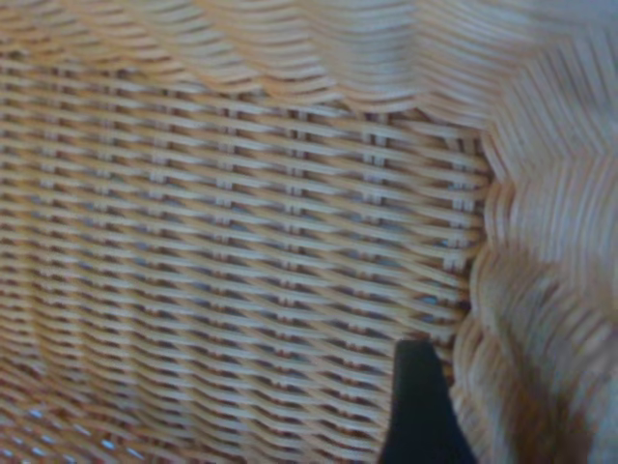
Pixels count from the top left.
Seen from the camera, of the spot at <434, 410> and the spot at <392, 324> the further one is the spot at <392, 324>.
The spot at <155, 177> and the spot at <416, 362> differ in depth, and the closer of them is the spot at <416, 362>.
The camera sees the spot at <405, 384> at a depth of 103 mm.
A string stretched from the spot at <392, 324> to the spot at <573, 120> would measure 76 mm.
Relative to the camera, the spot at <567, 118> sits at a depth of 145 mm.
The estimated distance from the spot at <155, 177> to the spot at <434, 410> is 139 mm.
